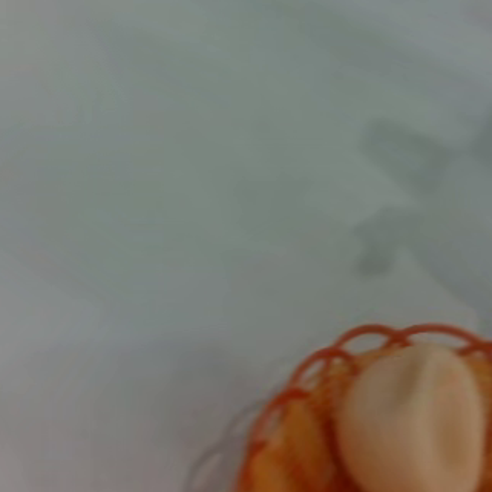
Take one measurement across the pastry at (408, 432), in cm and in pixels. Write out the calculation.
Physical size ≈ 5.2 cm
Opposite edges: (336, 432), (485, 432)
Size in pixels = 485 - 336 = 149 px
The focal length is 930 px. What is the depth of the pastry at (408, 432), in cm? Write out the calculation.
Depth = focal length × physical size / size in pixels = 930 × 5.2 / 149 = 32.5 cm
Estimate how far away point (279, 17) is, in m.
0.643
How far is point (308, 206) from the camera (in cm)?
49.9
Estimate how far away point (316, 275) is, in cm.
46.0
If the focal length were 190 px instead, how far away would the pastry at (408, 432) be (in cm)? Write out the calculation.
Depth = focal length × physical size / size in pixels = 190 × 5.2 / 149 = 6.6 cm
